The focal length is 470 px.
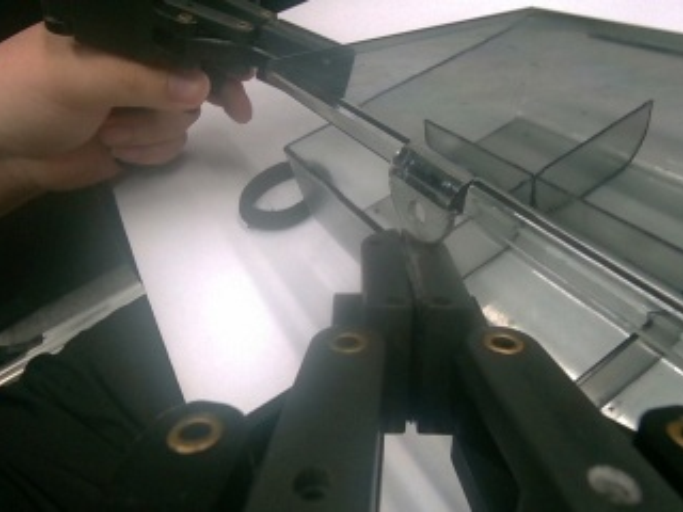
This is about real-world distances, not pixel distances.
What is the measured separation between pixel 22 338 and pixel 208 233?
4.274 feet

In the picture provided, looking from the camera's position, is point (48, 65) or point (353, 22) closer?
point (48, 65)

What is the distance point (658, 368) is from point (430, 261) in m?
0.078

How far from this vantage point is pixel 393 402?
0.077 m

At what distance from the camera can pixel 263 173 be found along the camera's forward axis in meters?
0.234

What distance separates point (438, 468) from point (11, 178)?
0.256m

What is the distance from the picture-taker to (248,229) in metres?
0.213

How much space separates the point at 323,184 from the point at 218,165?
13.4 centimetres

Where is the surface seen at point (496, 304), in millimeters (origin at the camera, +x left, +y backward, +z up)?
(-50, -148, -16)

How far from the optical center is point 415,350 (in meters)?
0.078

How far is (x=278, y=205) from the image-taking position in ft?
0.723

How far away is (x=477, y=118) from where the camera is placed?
20.8cm

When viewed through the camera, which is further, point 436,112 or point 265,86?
point 265,86

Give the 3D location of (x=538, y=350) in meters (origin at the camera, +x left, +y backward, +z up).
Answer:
(-0.030, -0.068, -0.014)

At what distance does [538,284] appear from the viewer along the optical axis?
0.489 feet

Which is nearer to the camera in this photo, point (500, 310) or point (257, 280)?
point (500, 310)

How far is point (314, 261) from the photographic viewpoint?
186 millimetres
